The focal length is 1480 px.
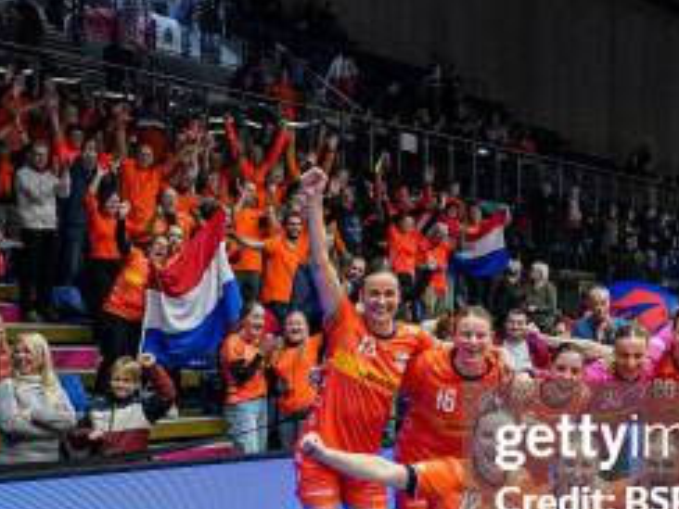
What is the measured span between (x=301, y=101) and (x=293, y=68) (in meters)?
2.81

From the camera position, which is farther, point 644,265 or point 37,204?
point 644,265

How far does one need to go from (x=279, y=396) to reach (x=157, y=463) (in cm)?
237

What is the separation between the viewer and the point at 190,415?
37.5ft

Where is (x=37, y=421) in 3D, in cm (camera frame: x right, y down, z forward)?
(-157, 87, 762)

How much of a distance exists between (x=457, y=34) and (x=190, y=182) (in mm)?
16415

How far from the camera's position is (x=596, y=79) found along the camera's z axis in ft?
103

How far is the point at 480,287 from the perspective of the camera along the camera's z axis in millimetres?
16783

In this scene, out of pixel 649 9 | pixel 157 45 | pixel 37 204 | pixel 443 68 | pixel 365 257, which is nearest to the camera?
pixel 37 204

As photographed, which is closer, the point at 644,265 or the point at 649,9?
the point at 644,265

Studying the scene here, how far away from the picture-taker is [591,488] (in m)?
6.32

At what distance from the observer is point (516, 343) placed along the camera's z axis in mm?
9777

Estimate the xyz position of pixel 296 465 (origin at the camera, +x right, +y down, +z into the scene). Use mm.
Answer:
(-212, 1036, 7218)

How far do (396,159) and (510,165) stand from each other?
2871mm

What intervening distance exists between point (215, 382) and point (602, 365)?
4616mm

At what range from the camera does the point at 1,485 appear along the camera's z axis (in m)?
5.92

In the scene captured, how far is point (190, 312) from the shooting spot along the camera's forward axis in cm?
1101

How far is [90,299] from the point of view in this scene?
1164cm

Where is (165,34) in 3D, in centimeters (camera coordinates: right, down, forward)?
(-230, -291, 1955)

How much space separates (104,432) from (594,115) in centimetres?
2527

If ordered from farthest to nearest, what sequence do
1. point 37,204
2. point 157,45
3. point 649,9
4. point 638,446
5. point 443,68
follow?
point 649,9
point 443,68
point 157,45
point 37,204
point 638,446

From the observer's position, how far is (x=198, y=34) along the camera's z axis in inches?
800

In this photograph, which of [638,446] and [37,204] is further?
[37,204]
